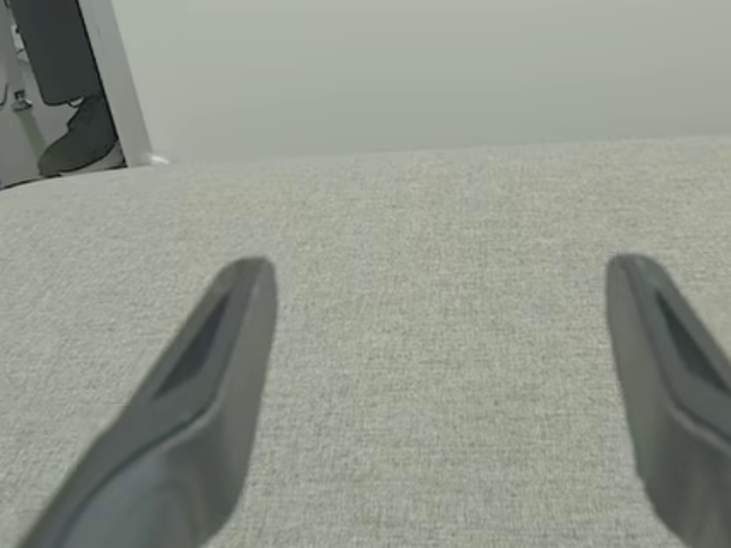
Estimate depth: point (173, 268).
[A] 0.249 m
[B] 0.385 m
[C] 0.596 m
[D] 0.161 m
[B] 0.385 m
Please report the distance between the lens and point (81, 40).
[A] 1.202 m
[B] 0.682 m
[A] 1.202 m
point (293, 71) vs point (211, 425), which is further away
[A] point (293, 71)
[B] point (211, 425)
[A] point (293, 71)
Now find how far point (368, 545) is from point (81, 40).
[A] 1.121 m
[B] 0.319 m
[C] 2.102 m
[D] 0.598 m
[A] 1.121 m
